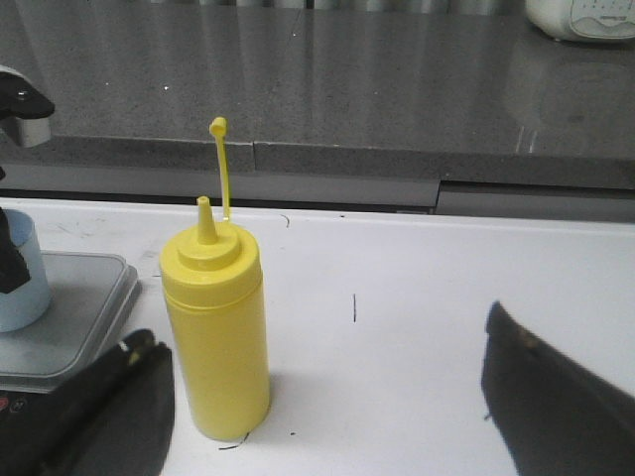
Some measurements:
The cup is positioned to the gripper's left.
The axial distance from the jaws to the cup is 0.25m.
